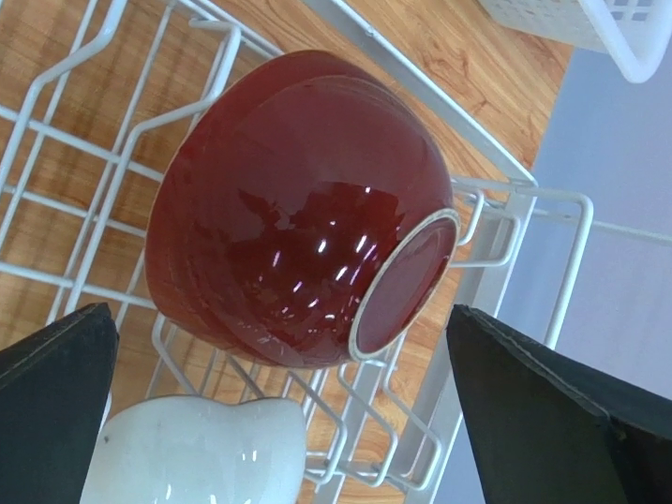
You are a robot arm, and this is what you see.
**By how much does the camera's distance to the surface at [361, 355] exceed its distance to the surface at [315, 257]?
[A] 0.08 m
[B] 0.06 m
[C] 0.04 m
[D] 0.03 m**
[D]

**how far away is the dark red bowl at [298, 212] from the camera in this shot
[A] 0.30 m
[B] 0.17 m
[C] 0.10 m**
[B]

**Can you tell me whether the surface at [576, 265] or the surface at [146, 481] is closer to the camera?
[A] the surface at [146, 481]
[B] the surface at [576, 265]**
[A]

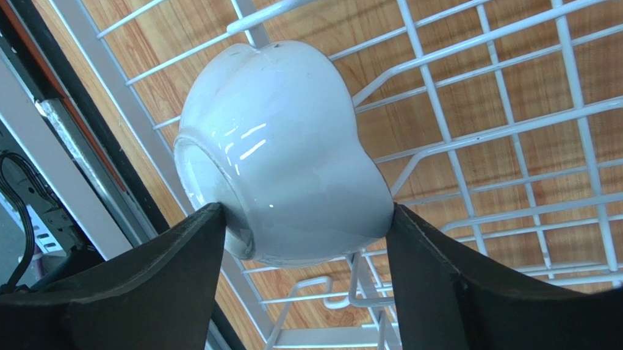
**By how much does the camera's distance to the surface at [254, 321] exceed its distance to the surface at [529, 280]?
[A] 0.17 m
[B] 0.25 m**
[A]

**how far away is the surface at [316, 346] from the camera in this shot
[A] 0.14 m
[B] 0.08 m
[C] 0.05 m
[D] 0.25 m**
[D]

**Can you tell me whether the surface at [248, 8] or the glossy white bowl at [284, 157] is closer to the camera?
[A] the surface at [248, 8]
[B] the glossy white bowl at [284, 157]**
[B]

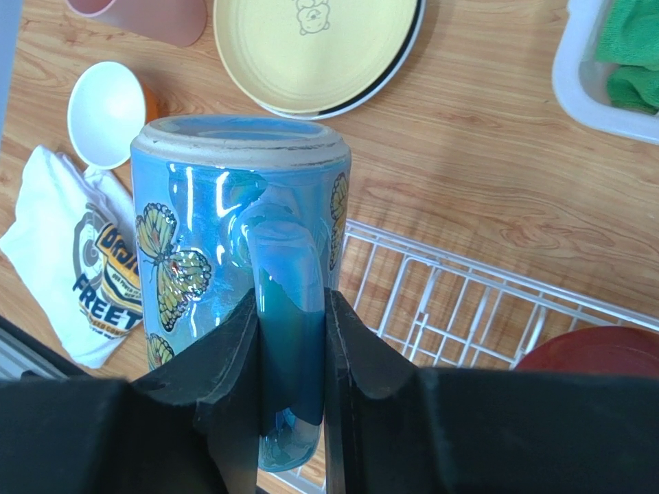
**By how much does the camera's distance to the orange bowl at [153, 103] exceed its distance to the surface at [489, 242]?
[A] 0.14 m
[B] 0.07 m**
[B]

**how far away is the surface at [487, 239] from the camera in this shot
[A] 0.65 m
[B] 0.40 m**
[B]

**Can you tell me whether the surface at [578, 180] or the surface at [117, 164] is closer to the camera?
[A] the surface at [578, 180]
[B] the surface at [117, 164]**
[A]

